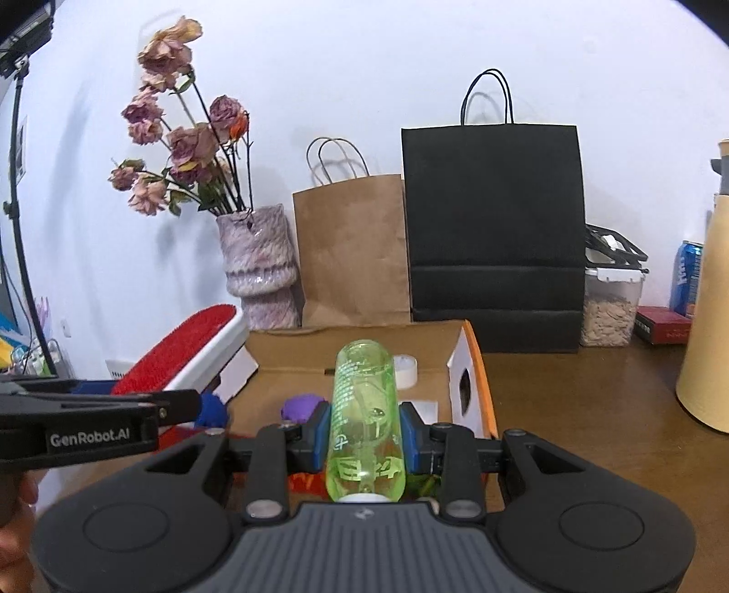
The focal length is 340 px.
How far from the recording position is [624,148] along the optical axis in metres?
0.387

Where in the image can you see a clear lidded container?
(611, 306)

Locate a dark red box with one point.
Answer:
(663, 324)

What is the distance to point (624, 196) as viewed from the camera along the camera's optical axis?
422mm

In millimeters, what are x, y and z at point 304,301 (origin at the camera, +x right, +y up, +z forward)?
(-122, 57, 666)

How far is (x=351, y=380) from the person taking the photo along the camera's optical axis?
0.462ft

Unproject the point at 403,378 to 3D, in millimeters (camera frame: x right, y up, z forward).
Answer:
(46, -59, 406)

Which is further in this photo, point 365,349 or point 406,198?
point 406,198

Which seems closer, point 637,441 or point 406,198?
point 637,441

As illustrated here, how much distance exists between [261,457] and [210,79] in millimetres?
812

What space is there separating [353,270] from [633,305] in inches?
17.90

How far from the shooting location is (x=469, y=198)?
0.419m

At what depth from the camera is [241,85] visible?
20.90 inches

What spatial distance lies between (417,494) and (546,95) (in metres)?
0.596

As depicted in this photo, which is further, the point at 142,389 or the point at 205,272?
the point at 205,272

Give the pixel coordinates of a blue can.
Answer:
[686,278]

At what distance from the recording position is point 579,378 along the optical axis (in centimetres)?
37.1

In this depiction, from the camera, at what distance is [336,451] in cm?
11.2

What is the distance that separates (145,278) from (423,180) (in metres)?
0.806

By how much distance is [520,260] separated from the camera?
1.387 feet
